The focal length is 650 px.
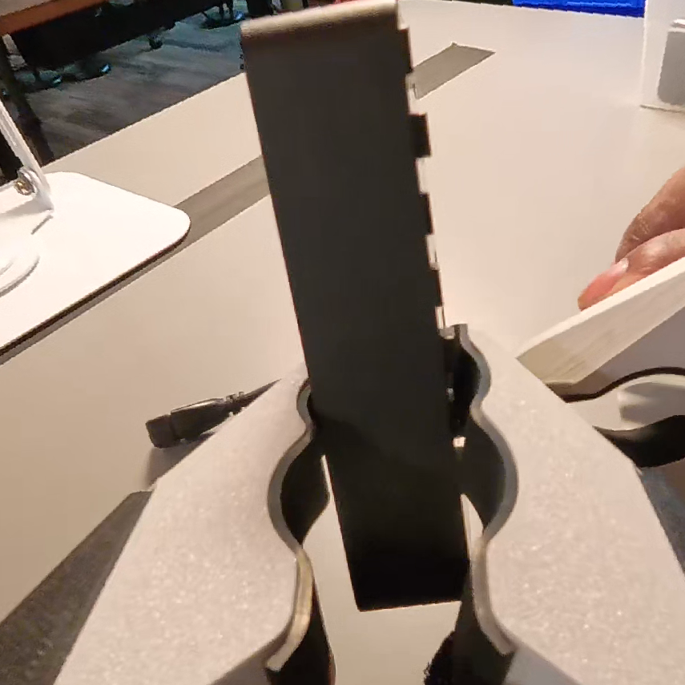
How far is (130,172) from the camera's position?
19.34 inches

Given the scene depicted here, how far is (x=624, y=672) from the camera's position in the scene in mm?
62

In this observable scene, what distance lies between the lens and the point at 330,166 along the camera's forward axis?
0.339ft

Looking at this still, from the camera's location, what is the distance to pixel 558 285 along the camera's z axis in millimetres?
321

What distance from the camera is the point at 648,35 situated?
1.446ft

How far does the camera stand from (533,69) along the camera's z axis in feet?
1.817

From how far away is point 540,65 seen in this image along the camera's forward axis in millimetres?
557

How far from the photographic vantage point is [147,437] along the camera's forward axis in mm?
278

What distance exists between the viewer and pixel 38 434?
288mm
